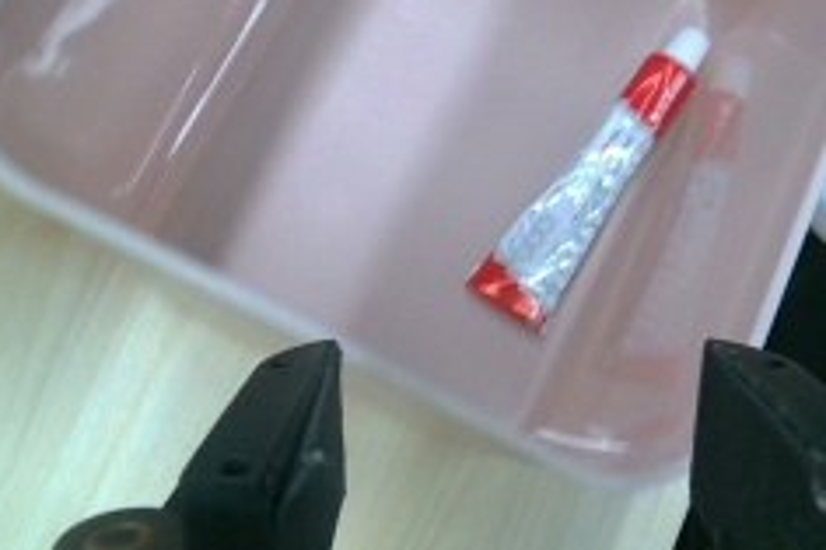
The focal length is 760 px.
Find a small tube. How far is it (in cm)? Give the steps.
Location: (523, 275)
Edge pixels: (500, 310), (706, 35)
Span in pixels = √((706 - 500)² + (310 - 35)²) = 344 px
Real span ≈ 13.0 cm
Depth = focal length · real span / span in pixels = 760 · 13.0 / 344 = 28.7 cm
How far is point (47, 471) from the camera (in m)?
0.241
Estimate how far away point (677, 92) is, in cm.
27.4
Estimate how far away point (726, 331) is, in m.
0.172
